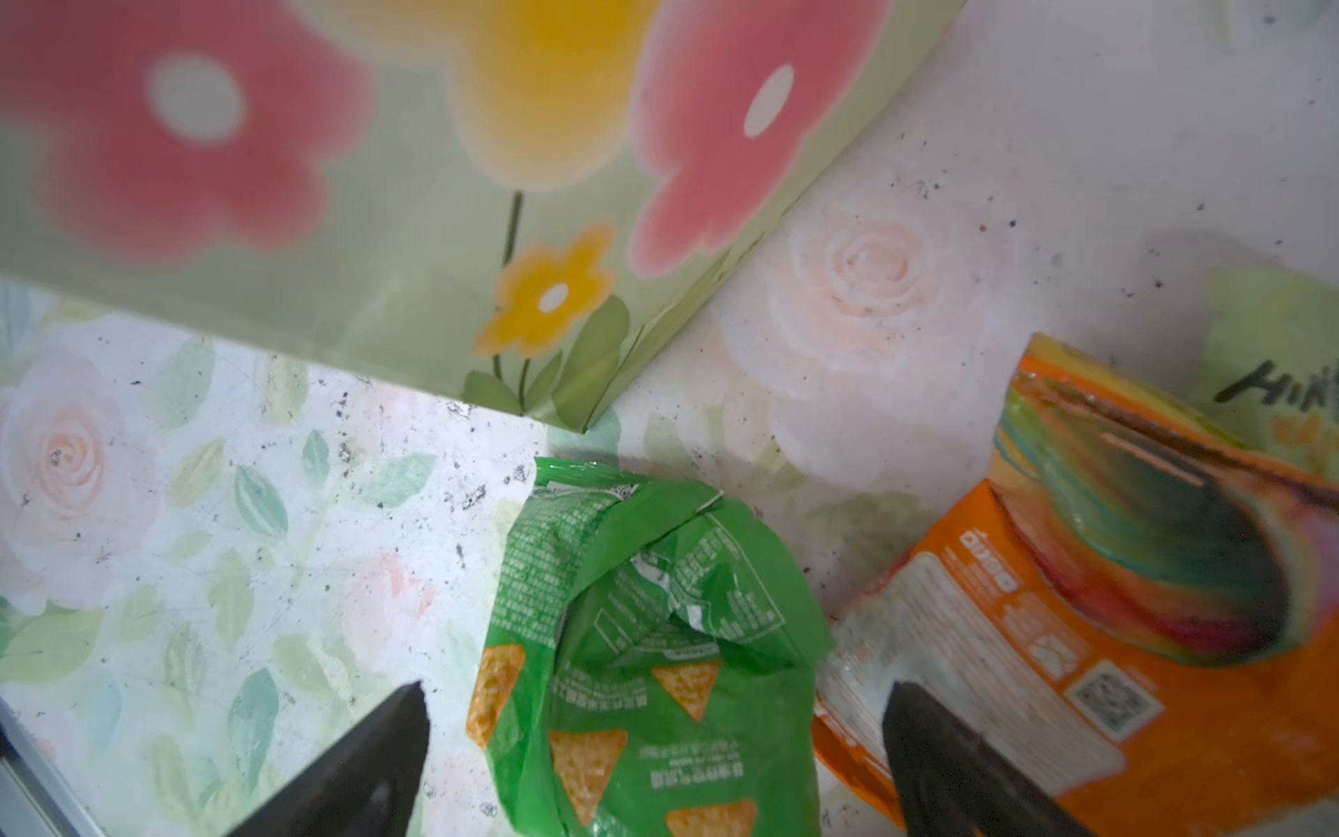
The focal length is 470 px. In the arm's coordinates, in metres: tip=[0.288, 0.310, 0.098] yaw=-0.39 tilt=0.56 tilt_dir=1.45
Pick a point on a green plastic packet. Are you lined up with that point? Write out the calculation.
Green plastic packet: at (657, 643)
Where the gripper would land: (672, 647)
Gap right in the picture ≈ -0.004 m
Gap up in the picture ≈ 0.000 m
Picture right, in the arm's axes = (cos(yaw), sin(yaw)) = (cos(-0.39), sin(-0.39)) = (0.925, -0.380)
Picture up, in the arm's axes = (-sin(yaw), cos(yaw)) = (0.380, 0.925)
Move = gap right * picture right + gap up * picture up = -0.004 * (0.925, -0.380) + 0.000 * (0.380, 0.925) = (-0.004, 0.002) m
New position = tip + move = (0.288, 0.310) + (-0.004, 0.002) = (0.284, 0.312) m
Length of the move = sqrt((-0.004)^2 + 0.002^2) = 0.004 m
Lined up (within 0.02 m)? 0.004 < 0.02, so yes
